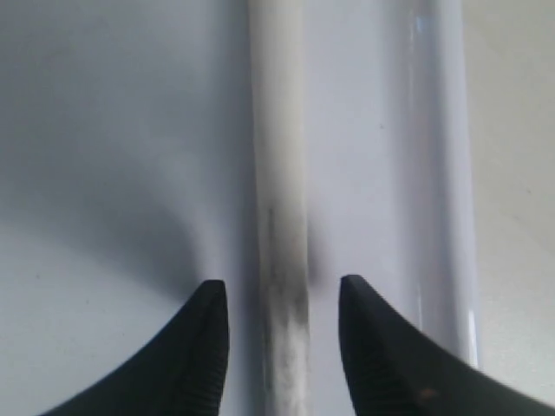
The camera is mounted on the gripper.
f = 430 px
<question>Find the real distance, not the image one, between the spot at pixel x=398, y=53 and the tray @ x=114, y=173.</question>
<answer>around 8.8 cm</answer>
<question>How far is the spot at pixel x=36, y=171 to the spot at pixel x=360, y=264?</question>
<answer>around 9.8 cm</answer>
<question>Which lies at the greater depth: the tray @ x=114, y=173 or the spot at pixel x=161, y=389?</question>
<answer>the tray @ x=114, y=173</answer>
<question>does the spot at pixel x=360, y=264 sit further than 7 cm away from the lens
(Y/N)</question>
<answer>Y</answer>
